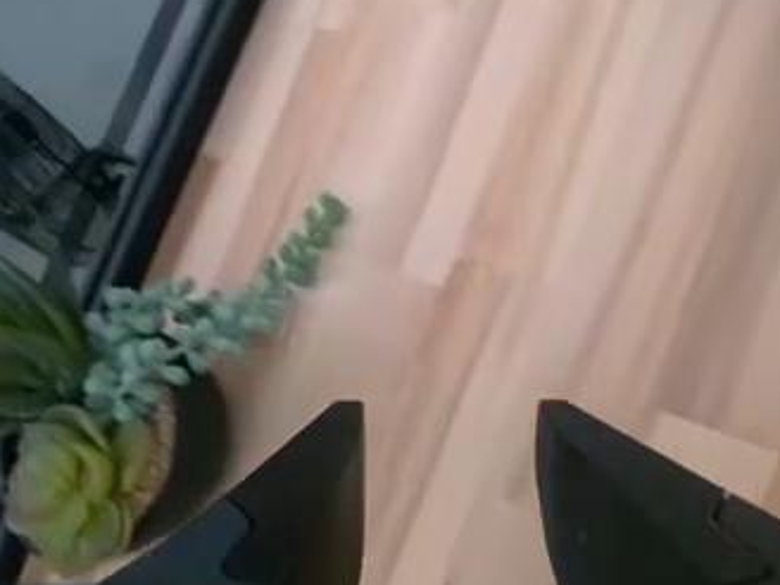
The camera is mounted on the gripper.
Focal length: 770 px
Prompt: find the forward offset of the small potted plant seen at column 70, row 407 from the fingertips along the approach axis
1. 8.8 cm
2. 15.4 cm
3. 5.0 cm
Response: 2. 15.4 cm

Prompt: Which side would I find the small potted plant seen at column 70, row 407 on relative to my fingers, left or right?
1. left
2. right
Response: 1. left

